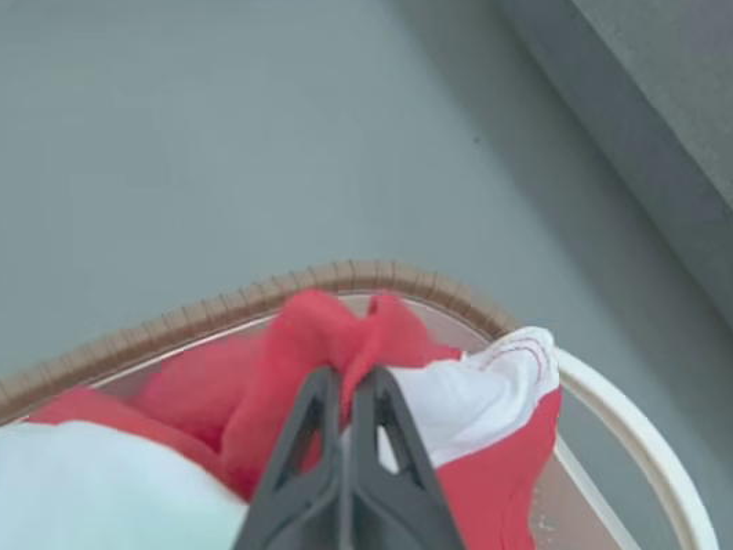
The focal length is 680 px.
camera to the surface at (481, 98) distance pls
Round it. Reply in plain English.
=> The surface at (481, 98) sits about 0.48 m away.
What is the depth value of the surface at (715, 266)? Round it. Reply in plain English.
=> The camera is 0.38 m from the surface at (715, 266).
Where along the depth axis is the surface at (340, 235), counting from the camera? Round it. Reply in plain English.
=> Roughly 0.40 m.
